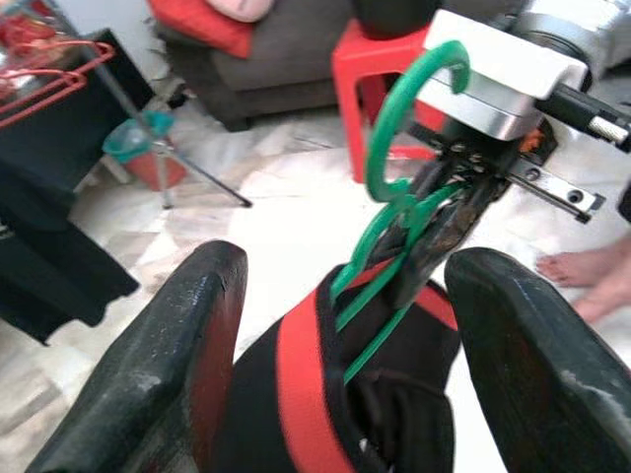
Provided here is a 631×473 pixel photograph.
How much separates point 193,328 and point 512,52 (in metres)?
0.147

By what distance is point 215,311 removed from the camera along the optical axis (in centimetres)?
6.9

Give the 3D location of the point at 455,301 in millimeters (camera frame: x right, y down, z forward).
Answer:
(34, 17, 99)

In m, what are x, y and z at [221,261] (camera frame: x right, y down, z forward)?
(-0.020, 0.006, 0.082)

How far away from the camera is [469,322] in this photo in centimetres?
9.0

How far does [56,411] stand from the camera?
1122 mm

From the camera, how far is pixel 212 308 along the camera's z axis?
0.225ft

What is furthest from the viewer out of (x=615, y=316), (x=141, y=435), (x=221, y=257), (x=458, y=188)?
(x=615, y=316)

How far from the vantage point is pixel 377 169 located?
0.373 feet

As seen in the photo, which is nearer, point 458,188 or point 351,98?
point 458,188

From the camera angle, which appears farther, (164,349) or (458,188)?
(458,188)

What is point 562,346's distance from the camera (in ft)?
0.201

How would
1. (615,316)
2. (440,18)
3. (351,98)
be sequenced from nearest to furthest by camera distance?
(440,18)
(615,316)
(351,98)

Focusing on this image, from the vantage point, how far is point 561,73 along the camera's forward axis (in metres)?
0.150

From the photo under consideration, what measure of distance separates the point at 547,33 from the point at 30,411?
148.3 cm

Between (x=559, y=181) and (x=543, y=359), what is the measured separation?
16.1cm

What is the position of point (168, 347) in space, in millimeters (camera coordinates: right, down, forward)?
(-23, 17, 59)

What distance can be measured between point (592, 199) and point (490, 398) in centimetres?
15.1

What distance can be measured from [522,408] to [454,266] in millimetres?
38

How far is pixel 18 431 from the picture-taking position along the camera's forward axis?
3.692ft

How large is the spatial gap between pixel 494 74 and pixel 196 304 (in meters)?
0.140

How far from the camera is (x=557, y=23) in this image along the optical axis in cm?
18.6
